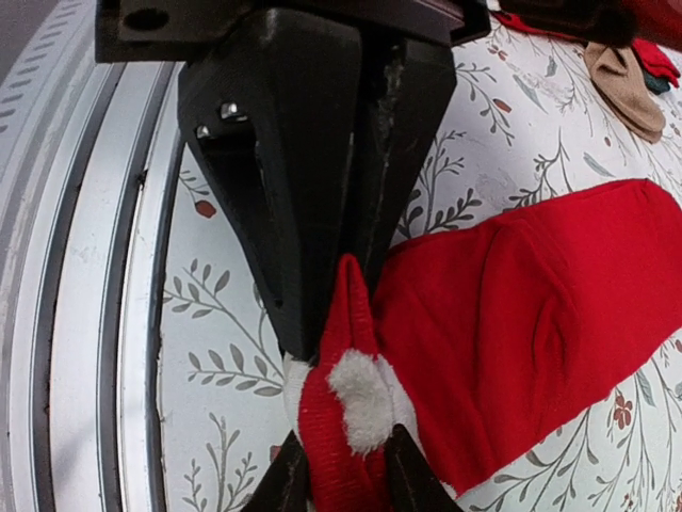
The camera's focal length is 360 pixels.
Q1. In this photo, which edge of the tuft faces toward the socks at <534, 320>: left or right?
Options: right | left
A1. right

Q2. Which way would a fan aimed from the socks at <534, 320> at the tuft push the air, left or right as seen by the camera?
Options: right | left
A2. left

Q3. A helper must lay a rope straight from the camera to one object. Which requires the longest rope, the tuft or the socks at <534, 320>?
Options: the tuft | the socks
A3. the socks

